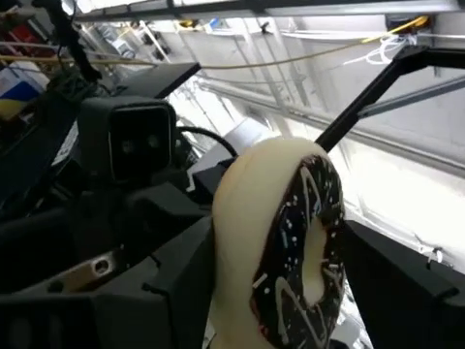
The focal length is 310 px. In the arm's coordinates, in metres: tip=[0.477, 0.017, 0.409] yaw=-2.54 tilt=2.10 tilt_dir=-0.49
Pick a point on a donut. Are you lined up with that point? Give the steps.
Donut: pixel (281, 243)
Where the gripper would land if lowered vertically: (222, 312)
Error right in the picture ≈ 0.002 m
Error up in the picture ≈ -0.013 m, ignoring height (the point only appears above the landing spot because of the viewpoint)
Picture right, in the arm's axes = (cos(yaw), sin(yaw)) = (cos(-2.54), sin(-2.54)) = (-0.824, -0.566)
Picture up, in the arm's axes = (-sin(yaw), cos(yaw)) = (0.566, -0.824)
Move = error right × picture right + error up × picture up = 0.002 × (-0.824, -0.566) + (-0.013) × (0.566, -0.824) = (-0.009, 0.010) m
Target = tip + move = (0.477, 0.017) + (-0.009, 0.010) = (0.468, 0.027) m
Length of the move = √((-0.009)² + 0.010²) = 0.013 m
Lined up (within 0.02 m)? 0.013 < 0.02, so yes
